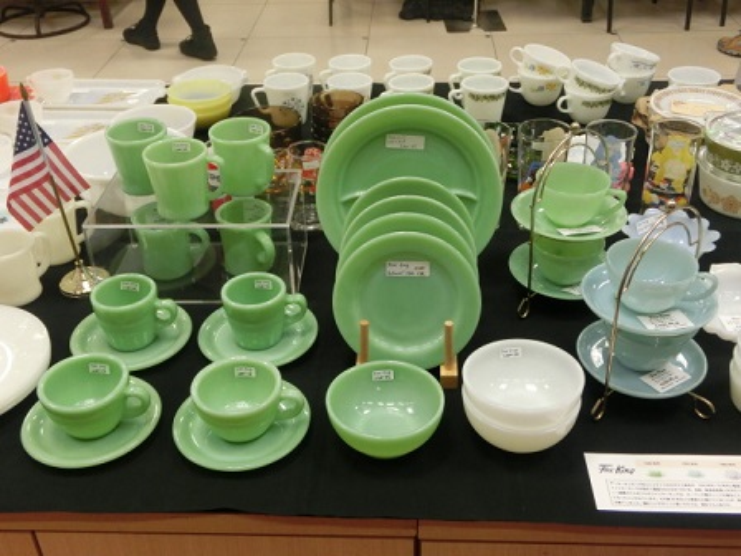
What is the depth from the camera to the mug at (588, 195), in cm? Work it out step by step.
Edge pixels: (541, 195), (626, 195)
Actual size across the line of sight ≈ 10.9 cm
Size in pixels = 626 − 541 = 85 px
Focal length ≈ 810 px
Distance = focal length × actual size / size in pixels = 810 × 10.9 / 85 = 103.9 cm
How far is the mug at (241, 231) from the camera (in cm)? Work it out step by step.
Edge pixels: (244, 197), (244, 273)
Actual size across the line of sight ≈ 10.6 cm
Size in pixels = 273 − 197 = 76 px
Distance = focal length × actual size / size in pixels = 810 × 10.6 / 76 = 113.0 cm
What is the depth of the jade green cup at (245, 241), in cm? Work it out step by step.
Edge pixels: (244, 197), (244, 273)
Actual size across the line of sight ≈ 10.6 cm
Size in pixels = 273 − 197 = 76 px
Distance = focal length × actual size / size in pixels = 810 × 10.6 / 76 = 113.0 cm
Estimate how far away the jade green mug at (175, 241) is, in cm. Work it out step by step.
Edge pixels: (131, 216), (203, 257)
Actual size across the line of sight ≈ 11.8 cm
Size in pixels = √((203 − 131)² + (257 − 216)²) = 83 px
Distance = focal length × actual size / size in pixels = 810 × 11.8 / 83 = 115.2 cm
